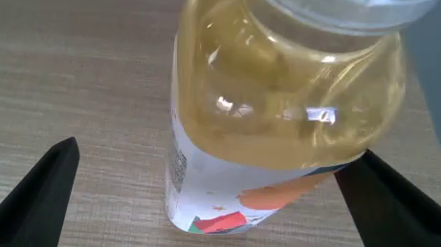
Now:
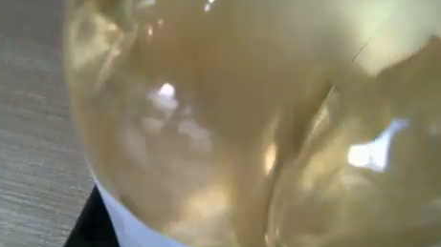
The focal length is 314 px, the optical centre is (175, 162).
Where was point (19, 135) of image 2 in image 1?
[58, 107]
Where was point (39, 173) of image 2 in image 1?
[77, 132]
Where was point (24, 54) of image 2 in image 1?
[51, 44]
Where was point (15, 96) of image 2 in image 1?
[50, 78]
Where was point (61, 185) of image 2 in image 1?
[95, 139]
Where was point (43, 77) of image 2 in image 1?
[69, 61]
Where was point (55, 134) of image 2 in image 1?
[85, 103]
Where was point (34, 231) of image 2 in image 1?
[80, 172]
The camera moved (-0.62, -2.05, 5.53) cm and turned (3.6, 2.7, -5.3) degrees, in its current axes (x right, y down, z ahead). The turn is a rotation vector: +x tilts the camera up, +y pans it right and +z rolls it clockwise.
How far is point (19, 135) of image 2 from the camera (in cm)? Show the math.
In image 1: (58, 107)
Lens distortion: small
With the camera's turn undone = (58, 107) rotated by (-3.6, -2.7, 5.3) degrees = (47, 115)
Disparity in x = 47 - 19 = 28 px
Pixels from centre = 47 - 175 = -128 px
Depth = (focal length · move right - pixels from centre · move ahead) / disparity = (314 · (-0.62) - (-128) · 5.53) / 28 = (-194.68 - (-707.84)) / 28 = 513.16 / 28 = 18.3 cm
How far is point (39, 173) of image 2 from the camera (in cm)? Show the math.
In image 1: (77, 132)
Lens distortion: small
With the camera's turn undone = (77, 132) rotated by (-3.6, -2.7, 5.3) degrees = (63, 142)
Disparity in y = 142 - 173 = -31 px
Pixels from centre = 142 - 162 = -20 px
Depth = (focal length · move down - pixels from centre · move ahead) / disparity = (314 · (-2.05) - (-20) · 5.53) / (-31) = (-643.7 - (-110.6)) / (-31) = -533.1 / (-31) = 17.2 cm
